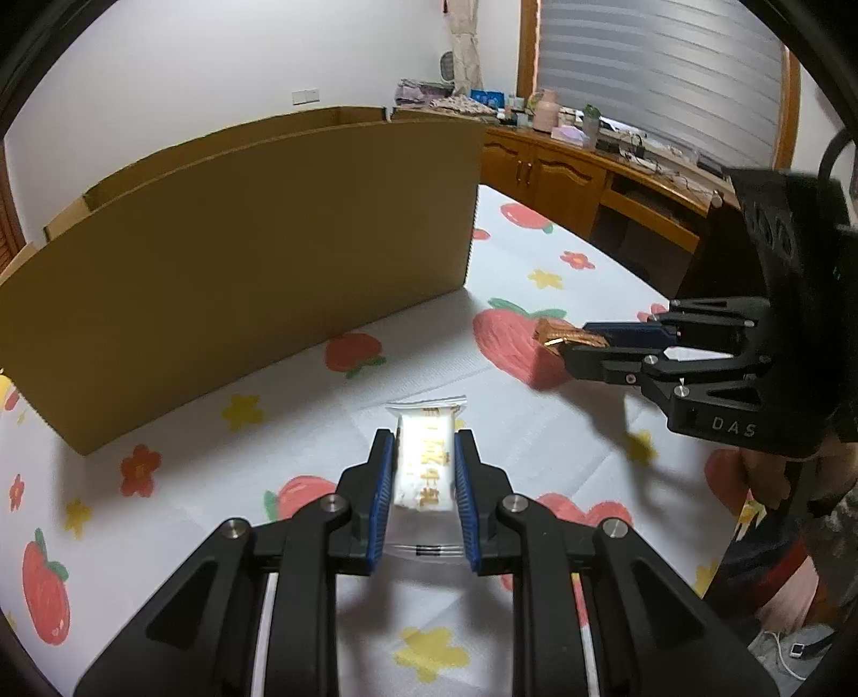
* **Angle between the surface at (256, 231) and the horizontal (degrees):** 87
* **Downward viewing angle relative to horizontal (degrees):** 45
